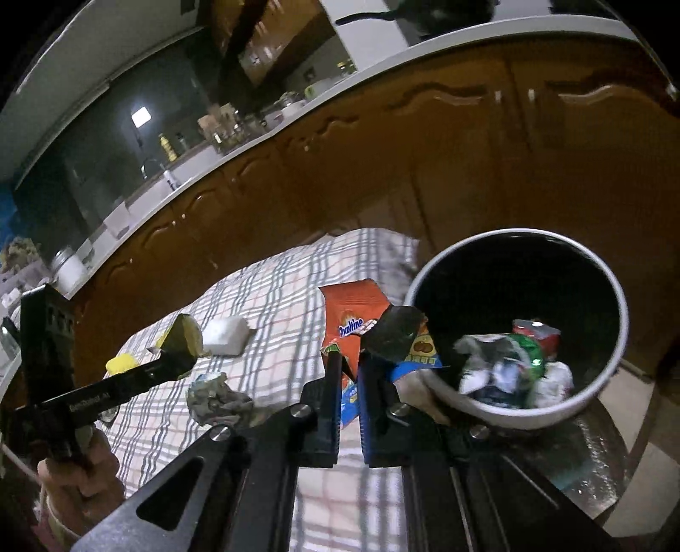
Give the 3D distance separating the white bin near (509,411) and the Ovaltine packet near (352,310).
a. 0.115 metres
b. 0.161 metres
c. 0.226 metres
a
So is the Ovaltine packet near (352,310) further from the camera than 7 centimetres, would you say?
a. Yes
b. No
a
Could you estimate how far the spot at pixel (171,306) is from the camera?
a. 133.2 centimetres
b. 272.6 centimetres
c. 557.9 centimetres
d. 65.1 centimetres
a
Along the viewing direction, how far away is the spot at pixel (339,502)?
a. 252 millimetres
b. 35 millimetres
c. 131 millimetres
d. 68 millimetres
c
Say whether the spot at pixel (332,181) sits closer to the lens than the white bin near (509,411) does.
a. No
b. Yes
a
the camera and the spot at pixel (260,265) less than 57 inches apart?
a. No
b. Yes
b
